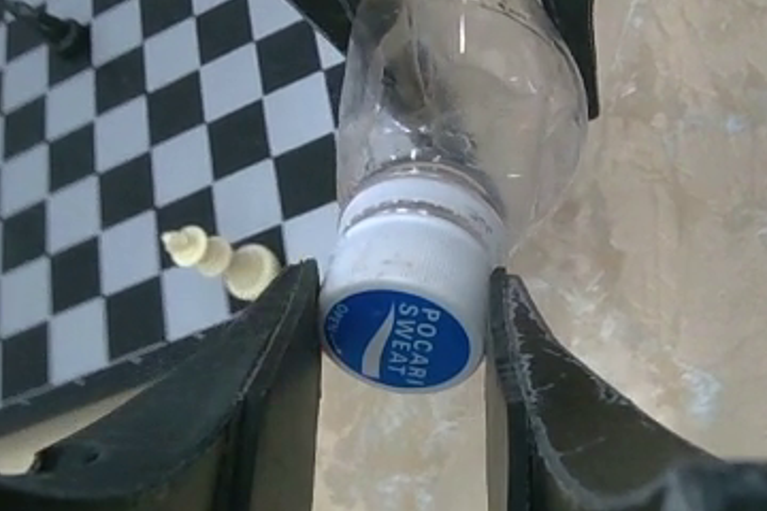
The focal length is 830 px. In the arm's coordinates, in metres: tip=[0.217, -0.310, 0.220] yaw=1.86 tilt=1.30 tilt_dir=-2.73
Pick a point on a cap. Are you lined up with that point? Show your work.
Cap: pixel (422, 239)
Spot straight below the gripper: (402, 292)
Error right in the picture ≈ 0.008 m
Error up in the picture ≈ 0.006 m
Picture right, in the arm's axes = (cos(yaw), sin(yaw)) = (cos(1.86), sin(1.86)) = (-0.285, 0.958)
Picture up, in the arm's axes = (-sin(yaw), cos(yaw)) = (-0.958, -0.285)
Move = error right * picture right + error up * picture up = 0.008 * (-0.285, 0.958) + 0.006 * (-0.958, -0.285) = (-0.008, 0.006) m
Target = tip + move = (0.217, -0.310) + (-0.008, 0.006) = (0.209, -0.304) m
Distance to move = sqrt((-0.008)^2 + 0.006^2) = 0.010 m
Lined up (within 0.02 m)? 0.010 < 0.02, so yes
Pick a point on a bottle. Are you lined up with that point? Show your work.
Bottle: pixel (461, 137)
Spot straight below the gripper: (402, 292)
Error right in the picture ≈ 0.010 m
Error up in the picture ≈ 0.030 m
Picture right, in the arm's axes = (cos(yaw), sin(yaw)) = (cos(1.86), sin(1.86)) = (-0.285, 0.958)
Picture up, in the arm's axes = (-sin(yaw), cos(yaw)) = (-0.958, -0.285)
Move = error right * picture right + error up * picture up = 0.010 * (-0.285, 0.958) + 0.030 * (-0.958, -0.285) = (-0.032, 0.001) m
Target = tip + move = (0.217, -0.310) + (-0.032, 0.001) = (0.185, -0.309) m
Distance to move = sqrt((-0.032)^2 + 0.001^2) = 0.032 m
Lined up (within 0.02 m)? 0.032 >= 0.02, so no
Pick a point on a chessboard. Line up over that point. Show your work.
Chessboard: pixel (194, 111)
Spot straight below the gripper: (402, 292)
Error right in the picture ≈ -0.207 m
Error up in the picture ≈ 0.166 m
Picture right, in the arm's axes = (cos(yaw), sin(yaw)) = (cos(1.86), sin(1.86)) = (-0.285, 0.958)
Picture up, in the arm's axes = (-sin(yaw), cos(yaw)) = (-0.958, -0.285)
Move = error right * picture right + error up * picture up = -0.207 * (-0.285, 0.958) + 0.166 * (-0.958, -0.285) = (-0.100, -0.246) m
Target = tip + move = (0.217, -0.310) + (-0.100, -0.246) = (0.117, -0.556) m
Distance to move = sqrt((-0.100)^2 + (-0.246)^2) = 0.266 m
Already lined up (within 0.02 m)? 0.266 >= 0.02, so no
